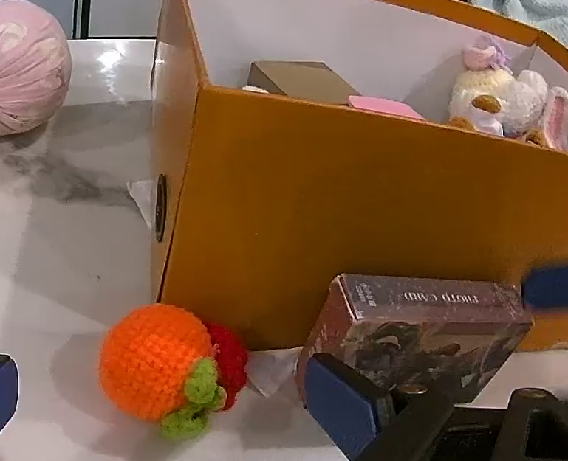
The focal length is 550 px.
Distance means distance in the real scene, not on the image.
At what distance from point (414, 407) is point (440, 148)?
0.103 m

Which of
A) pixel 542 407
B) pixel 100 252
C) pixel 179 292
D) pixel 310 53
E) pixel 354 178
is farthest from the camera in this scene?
pixel 310 53

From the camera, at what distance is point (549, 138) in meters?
0.349

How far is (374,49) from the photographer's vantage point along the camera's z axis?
377 mm

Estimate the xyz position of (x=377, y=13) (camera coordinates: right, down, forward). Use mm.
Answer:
(70, -148, 360)

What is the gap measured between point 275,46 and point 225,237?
21.6 cm

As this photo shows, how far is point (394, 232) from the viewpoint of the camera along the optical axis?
0.198 meters

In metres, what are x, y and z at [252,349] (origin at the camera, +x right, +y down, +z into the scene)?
(-0.013, 0.050, 0.231)

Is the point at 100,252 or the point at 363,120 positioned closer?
the point at 363,120

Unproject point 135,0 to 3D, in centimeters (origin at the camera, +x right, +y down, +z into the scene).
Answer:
(-49.0, -81.0, 175.7)

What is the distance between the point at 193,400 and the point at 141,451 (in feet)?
0.110

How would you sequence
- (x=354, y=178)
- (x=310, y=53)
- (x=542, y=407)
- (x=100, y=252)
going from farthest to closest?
1. (x=310, y=53)
2. (x=100, y=252)
3. (x=354, y=178)
4. (x=542, y=407)

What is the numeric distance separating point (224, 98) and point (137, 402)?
0.104 meters

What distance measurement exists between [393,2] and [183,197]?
0.261 meters

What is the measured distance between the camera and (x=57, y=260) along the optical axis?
24.2 centimetres

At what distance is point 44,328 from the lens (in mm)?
212

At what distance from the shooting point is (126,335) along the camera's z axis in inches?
7.03

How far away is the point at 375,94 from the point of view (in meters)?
0.402

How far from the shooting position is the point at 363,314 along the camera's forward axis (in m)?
0.188

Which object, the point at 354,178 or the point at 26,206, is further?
the point at 26,206

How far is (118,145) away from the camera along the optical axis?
32.3 centimetres

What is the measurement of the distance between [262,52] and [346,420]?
29.5cm

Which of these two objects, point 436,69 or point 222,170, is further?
point 436,69
